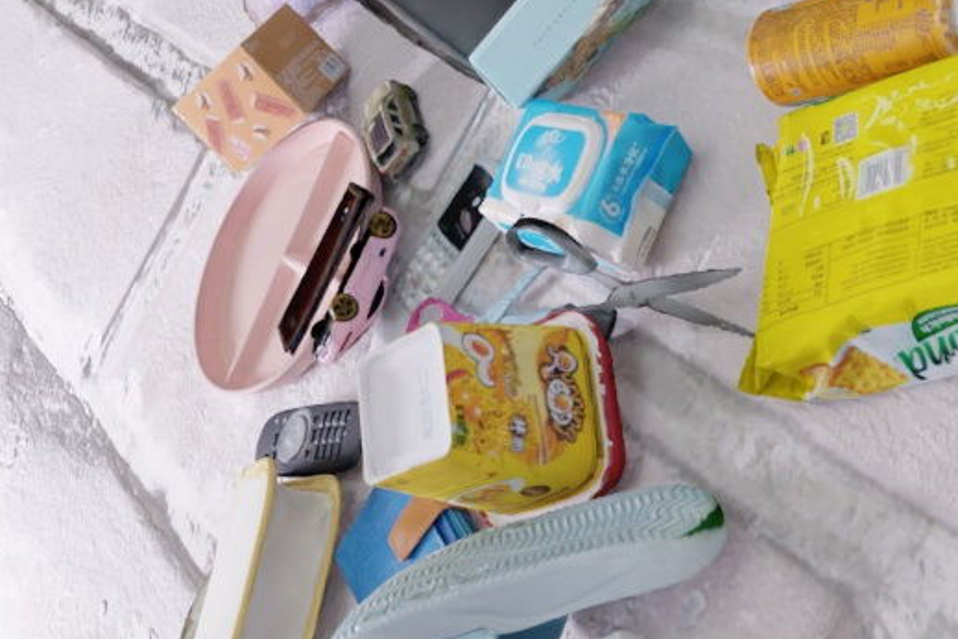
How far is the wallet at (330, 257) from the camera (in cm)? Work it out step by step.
Edges: (365, 188), (283, 349)
Actual size ≈ 12.8 cm
Apparent size = √((365 - 283)² + (349 - 188)²) = 181 px
Focal length ≈ 1690 px
Distance from the camera = focal length · actual size / apparent size = 1690 · 12.8 / 181 = 119.5 cm
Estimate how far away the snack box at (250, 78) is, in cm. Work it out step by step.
Edges: (204, 144), (321, 37)
Actual size ≈ 12.9 cm
Apparent size = √((321 - 204)² + (144 - 37)²) = 159 px
Distance from the camera = focal length · actual size / apparent size = 1690 · 12.9 / 159 = 137.1 cm
